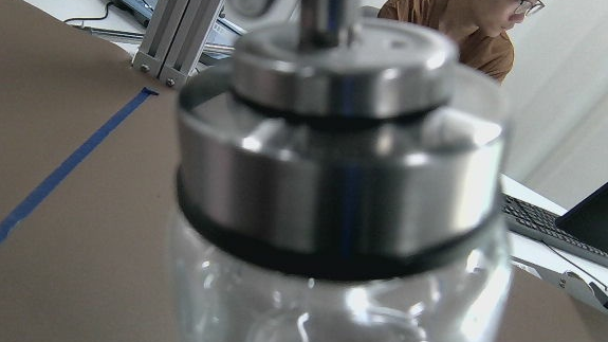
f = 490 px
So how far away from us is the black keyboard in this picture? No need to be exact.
108 centimetres
